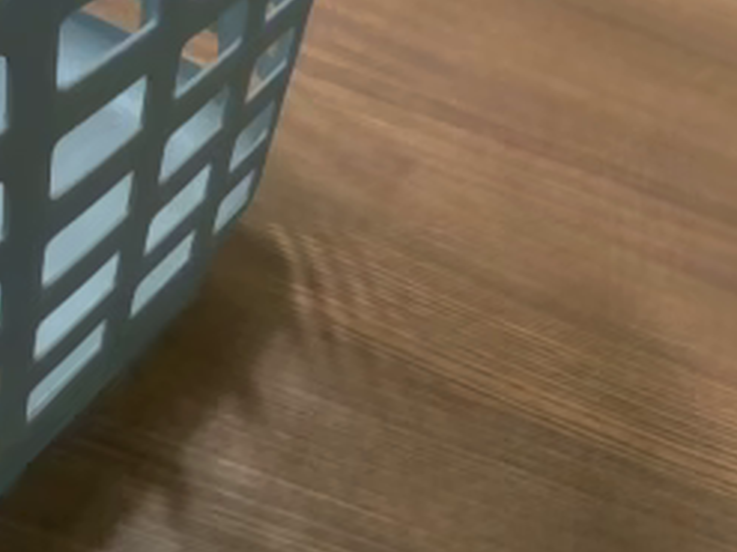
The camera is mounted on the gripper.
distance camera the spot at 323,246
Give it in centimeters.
about 33.6 centimeters
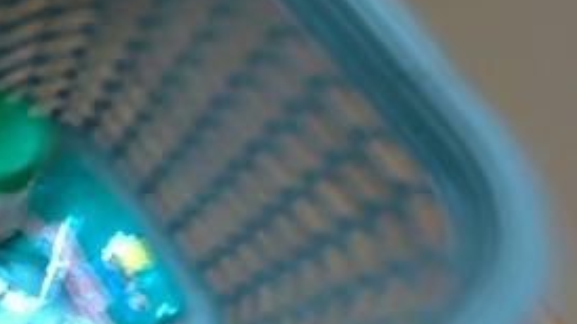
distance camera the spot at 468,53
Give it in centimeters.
about 67.6 centimeters
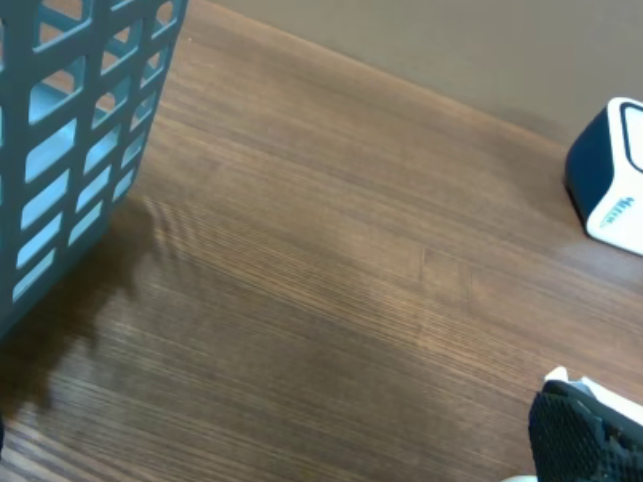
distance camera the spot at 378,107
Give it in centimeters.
about 52.1 centimeters
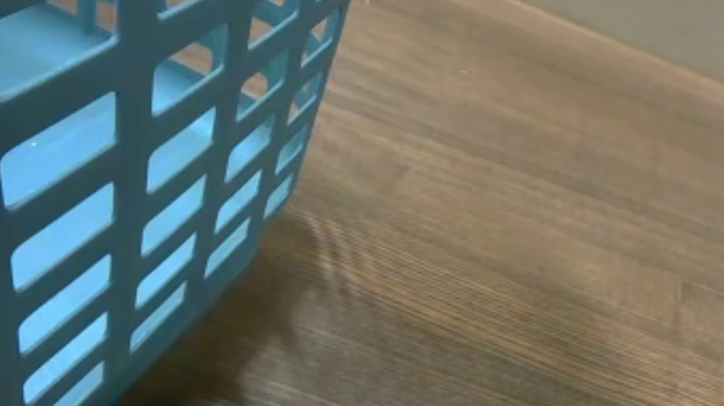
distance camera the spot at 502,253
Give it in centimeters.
about 34.4 centimeters
